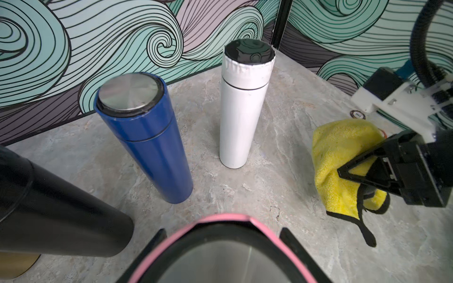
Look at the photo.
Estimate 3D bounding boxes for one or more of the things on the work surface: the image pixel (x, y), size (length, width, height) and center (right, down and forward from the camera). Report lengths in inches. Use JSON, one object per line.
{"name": "blue bottle", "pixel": [137, 107], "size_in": [2.3, 2.2, 8.9], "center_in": [-3.5, 1.1, 9.0]}

